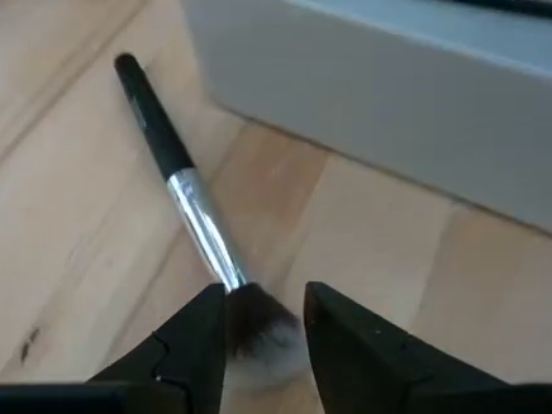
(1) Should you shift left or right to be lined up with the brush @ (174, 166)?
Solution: Left
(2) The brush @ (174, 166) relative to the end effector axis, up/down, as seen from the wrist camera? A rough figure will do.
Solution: Up: 3 centimeters
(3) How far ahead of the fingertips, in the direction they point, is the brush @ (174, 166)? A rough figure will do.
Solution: 5 centimeters
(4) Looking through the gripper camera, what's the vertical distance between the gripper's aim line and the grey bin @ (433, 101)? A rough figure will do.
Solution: Up: 5 centimeters
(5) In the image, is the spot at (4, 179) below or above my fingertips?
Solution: Above
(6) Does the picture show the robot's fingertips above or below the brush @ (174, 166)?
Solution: Below
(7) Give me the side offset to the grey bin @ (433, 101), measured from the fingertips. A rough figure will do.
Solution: Right: 5 centimeters
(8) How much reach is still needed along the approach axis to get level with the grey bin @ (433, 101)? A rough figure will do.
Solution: 2 centimeters
